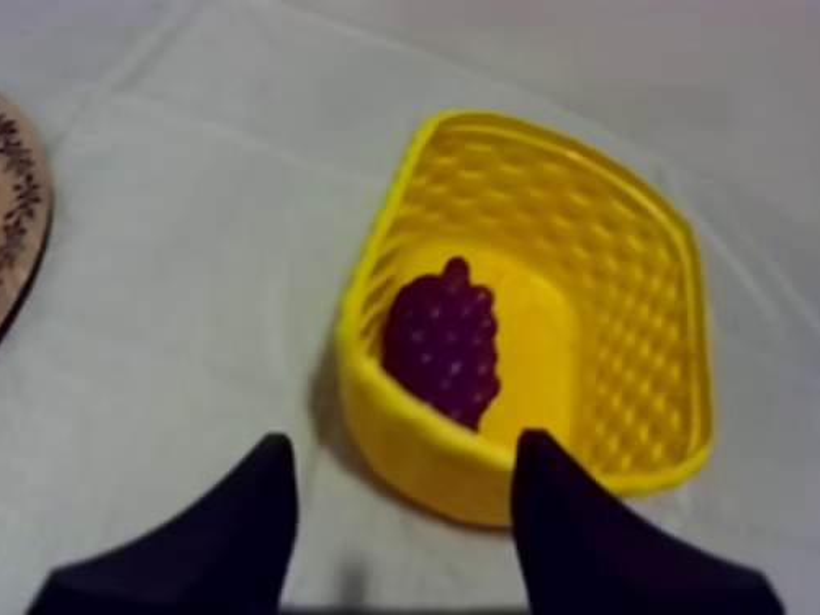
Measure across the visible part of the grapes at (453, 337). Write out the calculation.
Physical span ~ 6.3 cm
Edges: (393, 303), (497, 362)
Span in the image = sqrt((497 - 393)**2 + (362 - 303)**2) = 120 px
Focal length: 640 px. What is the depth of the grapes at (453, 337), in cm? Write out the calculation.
Depth = focal length * physical span / span in the image = 640 * 6.3 / 120 = 33.6 cm
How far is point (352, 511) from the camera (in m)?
0.303
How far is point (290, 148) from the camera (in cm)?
42.9
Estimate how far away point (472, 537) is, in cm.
31.3
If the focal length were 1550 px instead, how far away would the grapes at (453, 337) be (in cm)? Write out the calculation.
Depth = focal length * physical span / span in the image = 1550 * 6.3 / 120 = 81.4 cm
